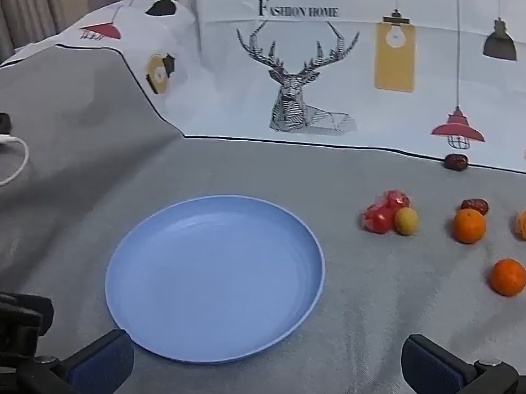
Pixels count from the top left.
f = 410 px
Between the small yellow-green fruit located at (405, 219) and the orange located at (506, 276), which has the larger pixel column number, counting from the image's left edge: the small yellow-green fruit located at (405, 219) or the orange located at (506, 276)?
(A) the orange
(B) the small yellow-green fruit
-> A
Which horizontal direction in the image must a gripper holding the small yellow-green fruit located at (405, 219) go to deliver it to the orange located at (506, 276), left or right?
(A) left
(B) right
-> B
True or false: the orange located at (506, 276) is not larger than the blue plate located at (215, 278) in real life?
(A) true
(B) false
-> A
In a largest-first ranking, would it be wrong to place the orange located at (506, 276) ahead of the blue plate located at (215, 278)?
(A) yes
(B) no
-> A
